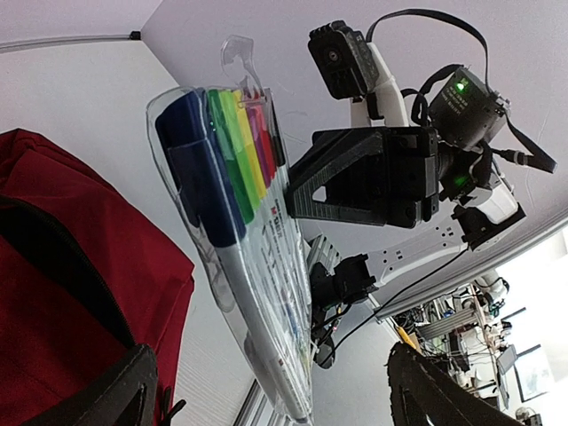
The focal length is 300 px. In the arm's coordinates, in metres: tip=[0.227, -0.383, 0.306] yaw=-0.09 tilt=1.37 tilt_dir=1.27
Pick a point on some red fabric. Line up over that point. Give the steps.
Red fabric: at (56, 348)
Going straight down, the gripper lands at: (277, 360)
Offset right in the picture: about -0.051 m
Offset up in the picture: about 0.013 m
Picture right, in the arm's axes = (cos(yaw), sin(yaw)) = (cos(-0.09), sin(-0.09)) = (0.996, -0.090)
Picture up, in the arm's axes = (-sin(yaw), cos(yaw)) = (0.090, 0.996)
Move = offset right * picture right + offset up * picture up = -0.051 * (0.996, -0.090) + 0.013 * (0.090, 0.996) = (-0.050, 0.018) m
Goal = tip + move = (0.227, -0.383) + (-0.050, 0.018) = (0.177, -0.365) m
Length of the move = sqrt((-0.050)^2 + 0.018^2) = 0.053 m
Lined up before the move (within 0.02 m)? 0.053 >= 0.02, so no
